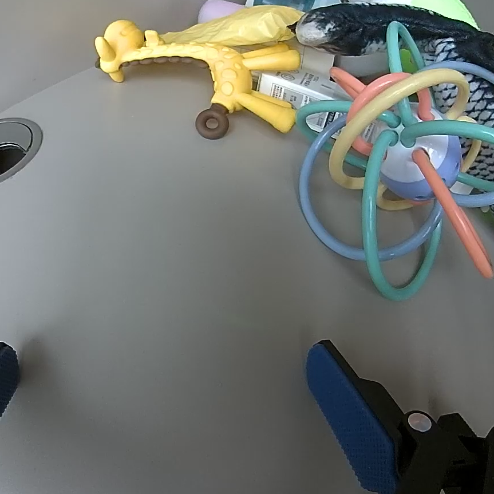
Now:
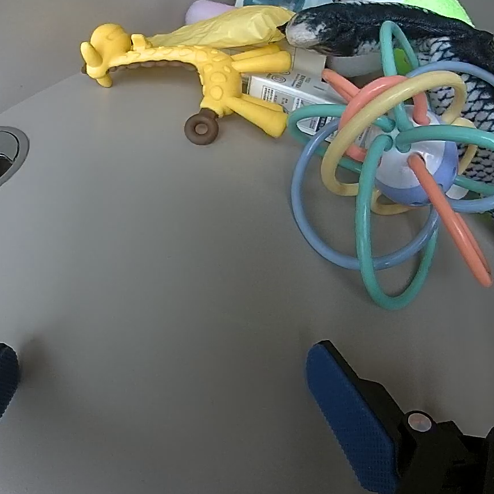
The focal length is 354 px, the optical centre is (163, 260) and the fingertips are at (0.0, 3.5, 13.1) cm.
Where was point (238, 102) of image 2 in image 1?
[248, 98]
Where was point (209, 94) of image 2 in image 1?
[220, 90]
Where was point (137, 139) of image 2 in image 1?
[149, 131]
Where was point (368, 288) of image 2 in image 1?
[374, 279]
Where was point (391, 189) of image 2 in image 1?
[396, 183]
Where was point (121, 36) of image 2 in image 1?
[134, 32]
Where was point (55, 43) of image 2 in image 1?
[69, 38]
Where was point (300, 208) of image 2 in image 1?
[307, 202]
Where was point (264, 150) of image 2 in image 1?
[273, 145]
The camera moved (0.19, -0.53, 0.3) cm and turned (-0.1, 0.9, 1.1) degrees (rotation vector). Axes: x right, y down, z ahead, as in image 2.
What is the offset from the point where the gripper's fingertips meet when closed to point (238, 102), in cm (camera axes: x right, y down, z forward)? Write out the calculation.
In image 1: (248, 98)
Lens distortion: too large to triangulate
Estimated depth: about 17.0 cm
Right of the camera: about 4.0 cm
Down from the camera: about -8.4 cm
Offset = (right, down, depth) - fingertips = (4.0, -8.4, 17.0) - (0.0, 3.5, 13.1) = (4.0, -11.9, 3.9) cm
If I closed now, would that point be between the fingertips? no
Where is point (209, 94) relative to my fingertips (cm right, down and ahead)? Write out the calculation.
In image 1: (220, 90)
Lens distortion: too large to triangulate
Estimated depth: about 17.6 cm
Right of the camera: about 2.5 cm
Down from the camera: about -9.1 cm
Offset = (right, down, depth) - fingertips = (2.5, -9.1, 17.6) - (0.0, 3.5, 13.1) = (2.5, -12.6, 4.5) cm
If I closed now, would that point be between the fingertips? no
